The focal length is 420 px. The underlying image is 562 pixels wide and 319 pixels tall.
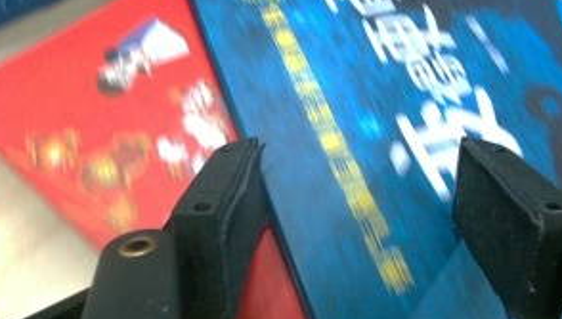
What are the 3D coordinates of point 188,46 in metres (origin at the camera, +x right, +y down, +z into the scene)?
(-0.029, -0.036, 0.133)

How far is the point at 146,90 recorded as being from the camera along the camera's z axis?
0.125 meters

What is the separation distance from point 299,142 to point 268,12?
4.9 cm

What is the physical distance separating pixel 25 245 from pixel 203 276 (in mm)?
88

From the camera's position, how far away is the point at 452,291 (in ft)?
0.285

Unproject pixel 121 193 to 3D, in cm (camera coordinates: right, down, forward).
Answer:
(-4.1, 0.9, 11.0)

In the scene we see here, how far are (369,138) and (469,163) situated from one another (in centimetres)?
2.5

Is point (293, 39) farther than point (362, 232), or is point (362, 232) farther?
point (293, 39)

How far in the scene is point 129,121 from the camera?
4.72 inches

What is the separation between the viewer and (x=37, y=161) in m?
0.112

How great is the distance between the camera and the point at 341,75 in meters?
0.114

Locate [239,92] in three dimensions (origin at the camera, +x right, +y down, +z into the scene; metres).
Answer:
(-0.010, -0.017, 0.106)

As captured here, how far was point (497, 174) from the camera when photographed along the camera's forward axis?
0.247ft

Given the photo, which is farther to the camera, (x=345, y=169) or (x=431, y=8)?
(x=431, y=8)

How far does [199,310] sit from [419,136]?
2.66 inches

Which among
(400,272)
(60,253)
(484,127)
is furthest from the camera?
(60,253)

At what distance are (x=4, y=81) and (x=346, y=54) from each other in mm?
96

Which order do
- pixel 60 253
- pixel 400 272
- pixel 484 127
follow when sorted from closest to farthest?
pixel 400 272, pixel 484 127, pixel 60 253

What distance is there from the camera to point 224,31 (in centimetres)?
11.8

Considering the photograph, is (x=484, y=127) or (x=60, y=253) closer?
(x=484, y=127)

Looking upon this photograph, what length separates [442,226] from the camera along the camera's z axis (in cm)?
9.3

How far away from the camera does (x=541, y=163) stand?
10.7cm

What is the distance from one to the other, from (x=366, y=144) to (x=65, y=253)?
0.097 m
